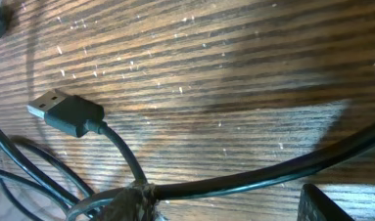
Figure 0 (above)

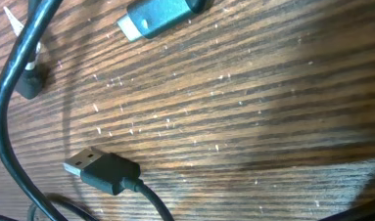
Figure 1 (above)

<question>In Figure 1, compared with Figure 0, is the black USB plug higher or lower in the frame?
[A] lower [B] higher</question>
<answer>A</answer>
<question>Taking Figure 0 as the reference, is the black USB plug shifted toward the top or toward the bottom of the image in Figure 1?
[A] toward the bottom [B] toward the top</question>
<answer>A</answer>
